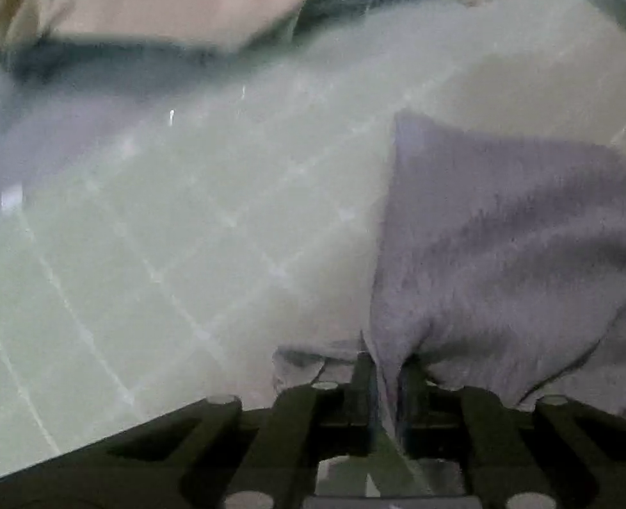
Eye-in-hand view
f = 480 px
Q1. Please report the distance between the lens and the surface at <199, 365>.
Options: 4.2 in | 16.1 in | 8.2 in | 31.4 in
A1. 8.2 in

Q2. Need depth of the surface at <240, 361> from the camera.
Options: 15.0 in | 27.1 in | 8.3 in
A2. 8.3 in

Q3. Looking at this photo, what's the depth of the surface at <183, 109>?
Options: 20.9 in | 5.8 in | 11.0 in
A3. 11.0 in

Q4. Is it more than 4.1 in from the camera to the surface at <247, 267>?
Options: Yes | No
A4. Yes

Q5. What distance separates the surface at <315, 79> from the camera?
Options: 22.2 in | 11.5 in | 3.1 in | 6.0 in
A5. 11.5 in

Q6. Along the viewing direction, how far away is the surface at <72, 51>?
Options: 53.5 in | 11.8 in | 25.1 in
A6. 11.8 in

Q7. how far is it the surface at <247, 267> to the surface at <199, 365>
Options: 4.5 in | 2.1 in
A7. 2.1 in

Q8. At what distance from the camera does the surface at <523, 474> appear?
Options: 1.2 in | 2.4 in
A8. 2.4 in

